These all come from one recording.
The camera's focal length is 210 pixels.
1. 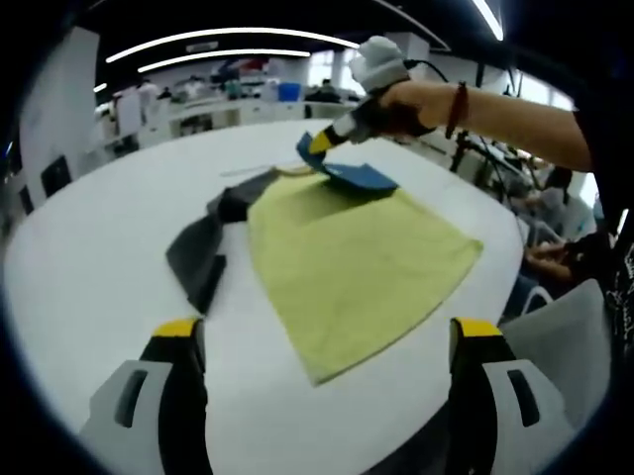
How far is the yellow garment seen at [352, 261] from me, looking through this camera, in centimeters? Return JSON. {"estimate_cm": 27.6}
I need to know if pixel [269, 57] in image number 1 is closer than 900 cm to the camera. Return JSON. {"estimate": true}
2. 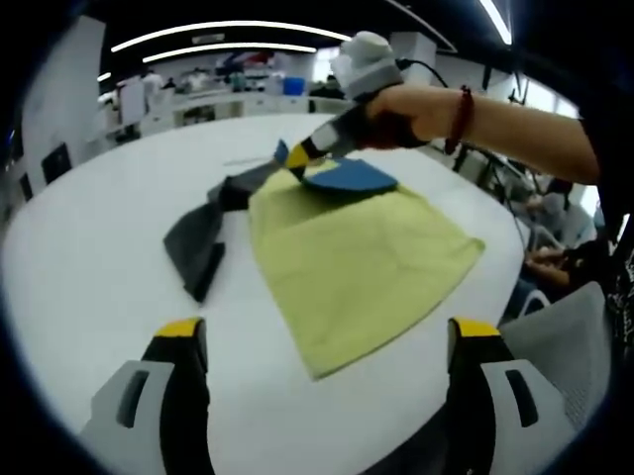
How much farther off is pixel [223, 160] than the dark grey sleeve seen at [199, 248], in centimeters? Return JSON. {"estimate_cm": 23.5}
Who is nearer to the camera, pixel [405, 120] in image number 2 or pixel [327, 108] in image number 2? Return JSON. {"estimate": "pixel [405, 120] in image number 2"}
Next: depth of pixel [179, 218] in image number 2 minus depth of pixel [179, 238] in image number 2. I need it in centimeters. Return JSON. {"estimate_cm": 5.2}
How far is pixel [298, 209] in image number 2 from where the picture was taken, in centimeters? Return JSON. {"estimate_cm": 32.5}
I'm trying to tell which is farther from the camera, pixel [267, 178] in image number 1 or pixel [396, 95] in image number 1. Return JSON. {"estimate": "pixel [267, 178] in image number 1"}
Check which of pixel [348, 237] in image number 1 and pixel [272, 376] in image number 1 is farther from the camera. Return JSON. {"estimate": "pixel [348, 237] in image number 1"}
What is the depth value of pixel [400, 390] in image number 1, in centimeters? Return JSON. {"estimate_cm": 14.8}
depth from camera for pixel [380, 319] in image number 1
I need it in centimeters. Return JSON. {"estimate_cm": 21.2}
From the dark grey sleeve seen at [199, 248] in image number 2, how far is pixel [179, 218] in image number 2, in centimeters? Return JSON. {"estimate_cm": 11.0}
